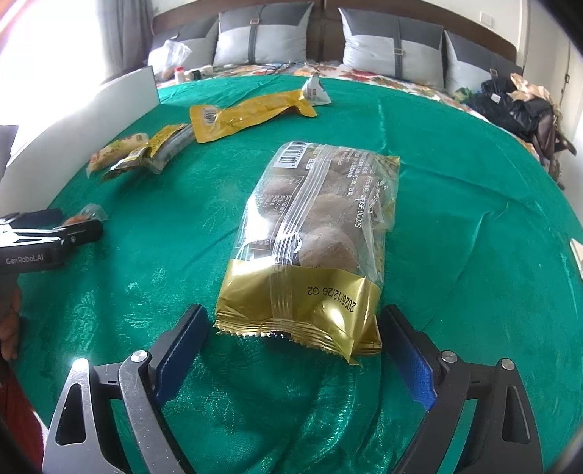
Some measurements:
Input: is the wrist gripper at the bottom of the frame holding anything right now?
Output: No, its black fingers look open and don't appear to be gripping anything.
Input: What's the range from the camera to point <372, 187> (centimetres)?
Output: 11.0 centimeters
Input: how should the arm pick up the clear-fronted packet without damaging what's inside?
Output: grip gently, don't squeeze hard
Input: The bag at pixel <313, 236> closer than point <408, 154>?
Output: yep
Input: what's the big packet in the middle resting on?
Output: a green cloth
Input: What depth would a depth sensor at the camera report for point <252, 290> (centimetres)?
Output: 8.8 centimeters
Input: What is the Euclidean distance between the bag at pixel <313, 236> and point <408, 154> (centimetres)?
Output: 19.7 centimeters
